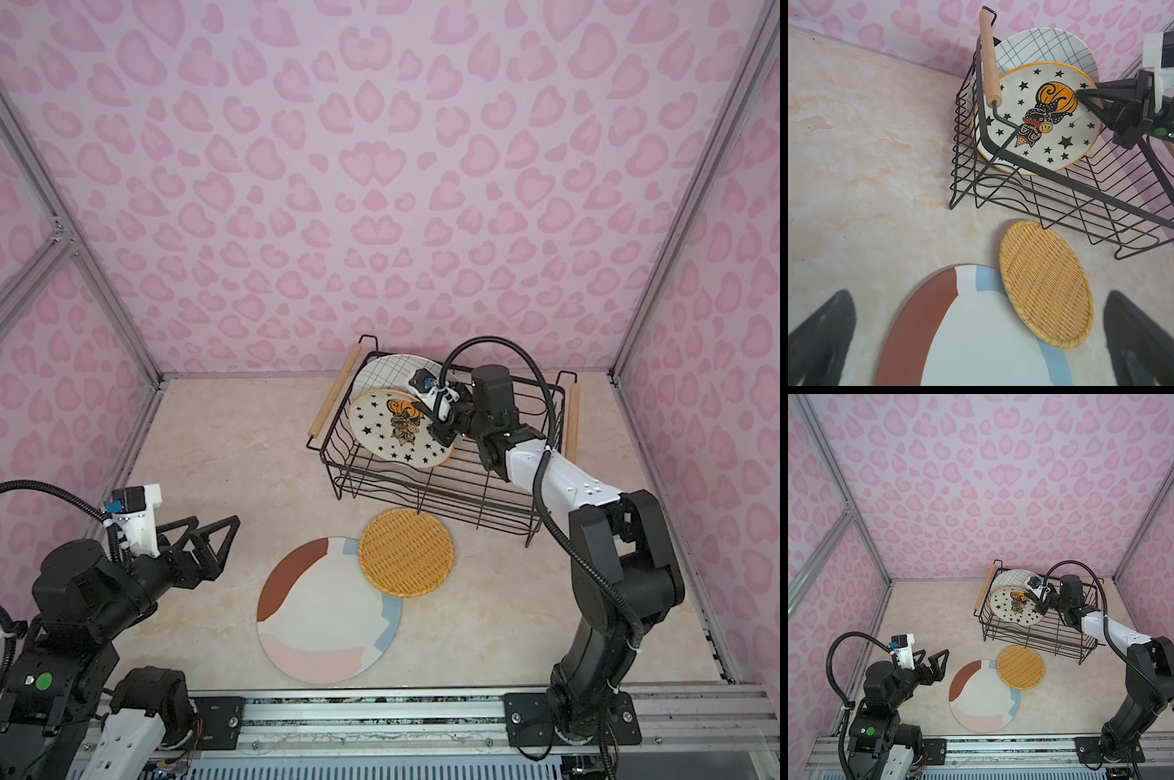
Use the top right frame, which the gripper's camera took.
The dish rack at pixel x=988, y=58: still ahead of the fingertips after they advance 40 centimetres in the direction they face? No.
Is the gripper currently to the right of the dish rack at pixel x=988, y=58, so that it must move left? No.
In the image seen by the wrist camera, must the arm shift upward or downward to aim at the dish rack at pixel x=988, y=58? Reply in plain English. In the picture, up.
